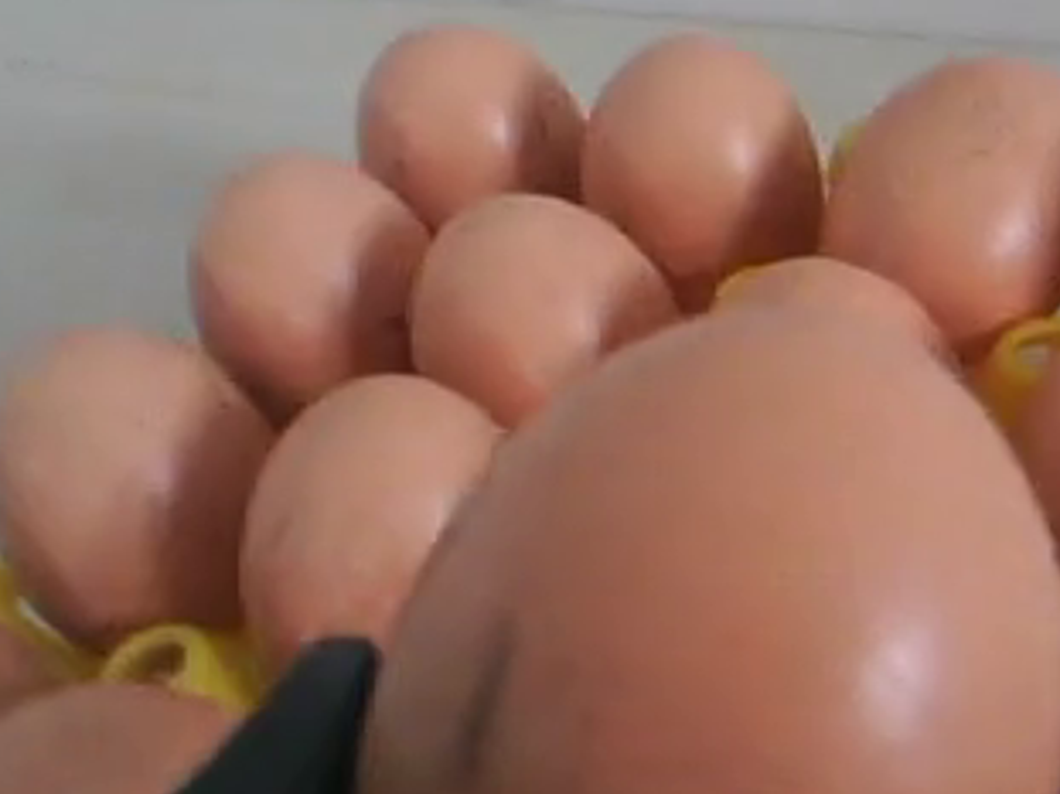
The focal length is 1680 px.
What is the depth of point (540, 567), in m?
0.094
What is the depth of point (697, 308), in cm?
27.9
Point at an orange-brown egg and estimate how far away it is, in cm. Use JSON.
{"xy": [530, 291], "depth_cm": 24.8}
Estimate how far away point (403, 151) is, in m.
0.296
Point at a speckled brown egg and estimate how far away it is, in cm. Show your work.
Location: (120, 448)
Edge pixels: (92, 643), (147, 334)
Apparent size = √((147 − 92)² + (643 − 334)²) = 314 px
Actual size ≈ 4.7 cm
Distance = focal length × actual size ÷ apparent size = 1680 × 4.7 ÷ 314 = 25.1 cm
